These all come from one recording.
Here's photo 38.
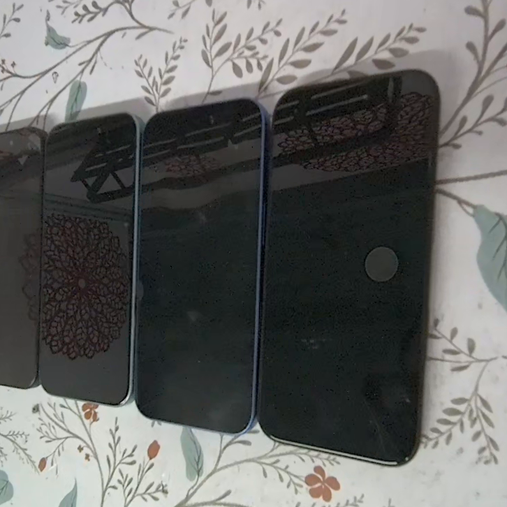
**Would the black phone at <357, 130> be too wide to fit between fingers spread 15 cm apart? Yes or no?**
no

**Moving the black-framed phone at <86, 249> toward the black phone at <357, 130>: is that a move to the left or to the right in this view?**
right

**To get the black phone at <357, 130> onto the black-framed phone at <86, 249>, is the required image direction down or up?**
down

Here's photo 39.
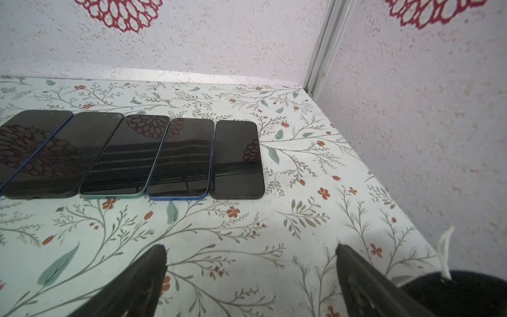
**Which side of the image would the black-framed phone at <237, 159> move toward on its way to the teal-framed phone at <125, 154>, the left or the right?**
left

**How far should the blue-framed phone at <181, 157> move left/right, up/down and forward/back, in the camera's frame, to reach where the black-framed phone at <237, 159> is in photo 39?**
right: 7.7 cm, down: 0.1 cm, forward: 1.3 cm

